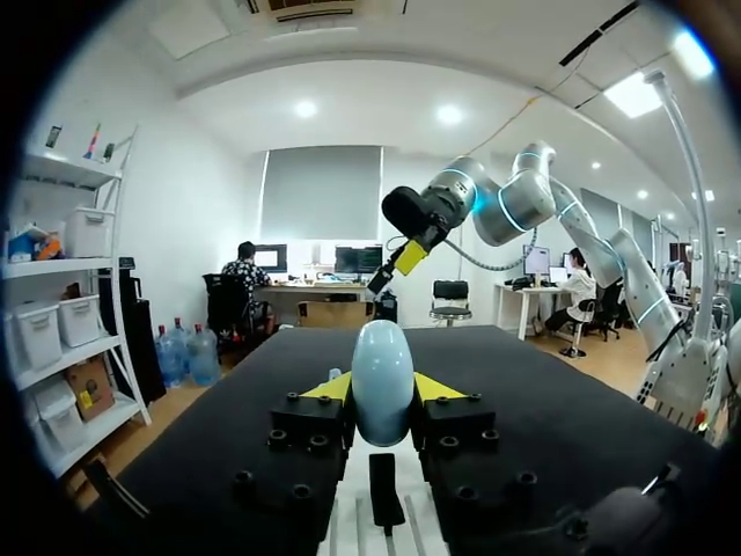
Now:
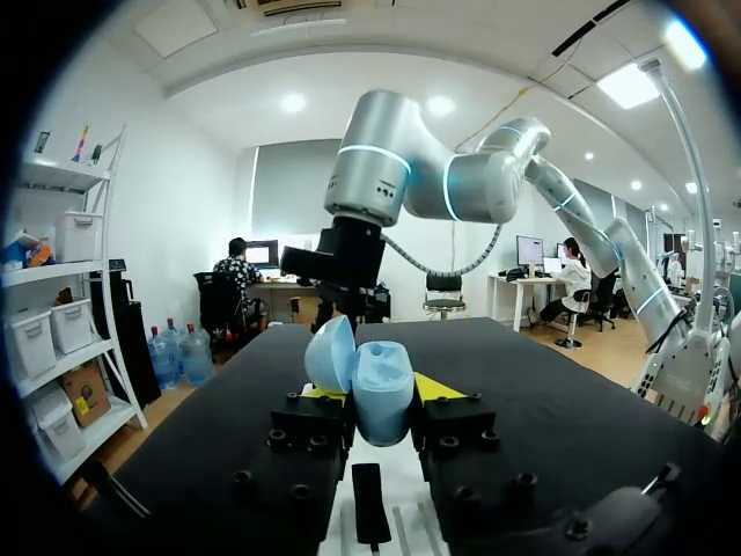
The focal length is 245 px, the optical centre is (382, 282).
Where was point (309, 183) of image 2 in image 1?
[320, 189]
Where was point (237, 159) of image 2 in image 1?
[248, 163]
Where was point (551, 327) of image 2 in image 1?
[556, 336]
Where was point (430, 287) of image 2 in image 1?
[436, 295]
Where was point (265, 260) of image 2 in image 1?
[274, 263]
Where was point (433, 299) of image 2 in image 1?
[440, 307]
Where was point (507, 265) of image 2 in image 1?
[513, 274]
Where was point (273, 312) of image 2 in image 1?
[280, 315]
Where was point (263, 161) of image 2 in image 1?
[273, 166]
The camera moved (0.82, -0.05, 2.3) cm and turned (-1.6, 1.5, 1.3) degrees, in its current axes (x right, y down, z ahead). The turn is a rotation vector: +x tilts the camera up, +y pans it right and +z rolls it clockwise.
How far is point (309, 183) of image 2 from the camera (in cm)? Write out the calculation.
Same point in image 1: (320, 189)
Lens distortion: too large to triangulate
Estimated depth ≈ 274.6 cm
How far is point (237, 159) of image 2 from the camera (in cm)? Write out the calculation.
Same point in image 1: (248, 163)
Lens distortion: too large to triangulate
Estimated depth ≈ 258.6 cm
